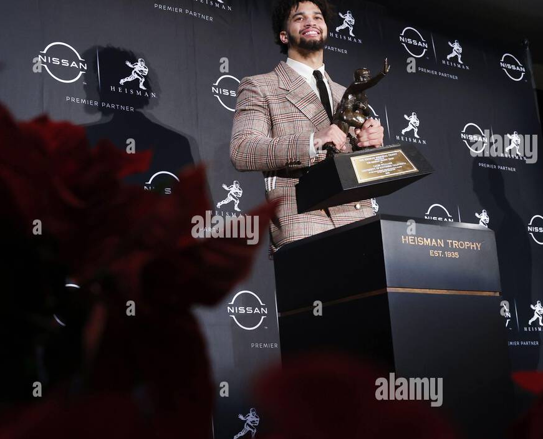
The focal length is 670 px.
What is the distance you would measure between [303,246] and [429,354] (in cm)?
34

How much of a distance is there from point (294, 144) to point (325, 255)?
366 millimetres

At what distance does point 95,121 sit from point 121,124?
4.0 inches

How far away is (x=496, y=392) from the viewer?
3.68 ft

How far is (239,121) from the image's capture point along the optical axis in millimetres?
1812

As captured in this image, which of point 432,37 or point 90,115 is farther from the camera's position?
point 432,37

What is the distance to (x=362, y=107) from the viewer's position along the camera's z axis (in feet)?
5.21

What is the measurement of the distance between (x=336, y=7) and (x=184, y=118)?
113 cm

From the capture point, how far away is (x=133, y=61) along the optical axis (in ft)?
8.84

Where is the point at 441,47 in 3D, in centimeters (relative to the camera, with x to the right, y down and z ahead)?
(92, -93, 378)

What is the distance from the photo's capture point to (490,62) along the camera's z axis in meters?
3.95

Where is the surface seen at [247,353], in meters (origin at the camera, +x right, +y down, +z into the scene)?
(-0.09, 0.52, 2.59)

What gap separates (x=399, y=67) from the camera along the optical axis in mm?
3555

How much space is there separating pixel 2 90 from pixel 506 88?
2.81m

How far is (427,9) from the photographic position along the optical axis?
3777 mm

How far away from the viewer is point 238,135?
1.75 metres

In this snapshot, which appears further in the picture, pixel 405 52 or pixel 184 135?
pixel 405 52

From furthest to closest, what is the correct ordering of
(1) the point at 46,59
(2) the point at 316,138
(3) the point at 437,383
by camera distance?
(1) the point at 46,59 > (2) the point at 316,138 > (3) the point at 437,383

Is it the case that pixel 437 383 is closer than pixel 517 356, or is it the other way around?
pixel 437 383

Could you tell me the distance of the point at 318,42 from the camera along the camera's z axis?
2.02 meters

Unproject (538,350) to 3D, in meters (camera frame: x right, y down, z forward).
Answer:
(1.37, 0.68, 3.52)

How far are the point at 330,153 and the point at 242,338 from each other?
1.28 m

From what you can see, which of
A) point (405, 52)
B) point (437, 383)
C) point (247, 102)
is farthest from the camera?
point (405, 52)
